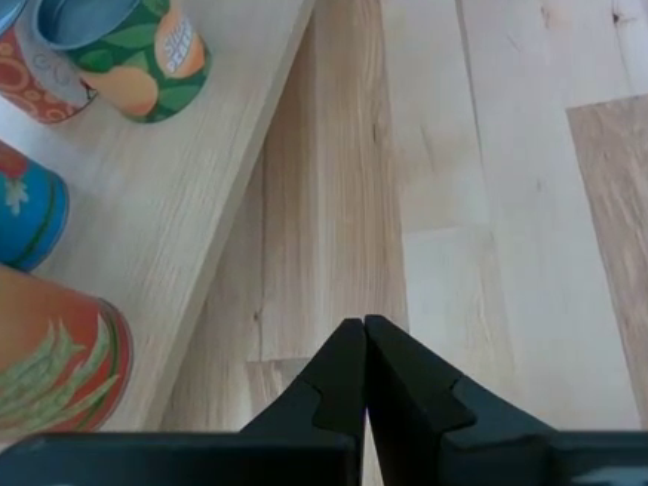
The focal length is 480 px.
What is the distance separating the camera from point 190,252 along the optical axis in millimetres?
221

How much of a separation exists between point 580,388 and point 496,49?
0.181 metres

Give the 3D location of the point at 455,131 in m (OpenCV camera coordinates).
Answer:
(0.069, -0.059, 0.255)

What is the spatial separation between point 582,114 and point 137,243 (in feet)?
0.746

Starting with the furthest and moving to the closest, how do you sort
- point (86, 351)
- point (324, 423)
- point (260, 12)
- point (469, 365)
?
point (260, 12) > point (469, 365) > point (86, 351) > point (324, 423)

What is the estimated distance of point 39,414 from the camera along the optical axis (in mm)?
170

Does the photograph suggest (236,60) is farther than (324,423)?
Yes

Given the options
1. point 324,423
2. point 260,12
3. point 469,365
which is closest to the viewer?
point 324,423

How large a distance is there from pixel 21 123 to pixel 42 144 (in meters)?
0.028

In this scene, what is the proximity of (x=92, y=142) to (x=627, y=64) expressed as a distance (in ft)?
0.931

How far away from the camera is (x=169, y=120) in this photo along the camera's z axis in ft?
0.838

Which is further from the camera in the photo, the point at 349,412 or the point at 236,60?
the point at 236,60

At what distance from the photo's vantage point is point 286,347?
239 millimetres

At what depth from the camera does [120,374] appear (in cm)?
20.1

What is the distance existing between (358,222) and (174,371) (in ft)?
0.379

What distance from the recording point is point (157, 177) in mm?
244

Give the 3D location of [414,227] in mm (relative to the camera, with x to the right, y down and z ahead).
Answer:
(45, -8, 243)

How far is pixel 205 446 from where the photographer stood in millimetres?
34

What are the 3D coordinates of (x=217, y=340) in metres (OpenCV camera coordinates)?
(-0.056, 0.051, 0.251)

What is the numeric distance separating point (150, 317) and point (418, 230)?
13.5 cm

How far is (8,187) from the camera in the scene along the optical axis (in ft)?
0.723

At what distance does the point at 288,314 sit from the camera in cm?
24.5

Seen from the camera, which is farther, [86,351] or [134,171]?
[134,171]
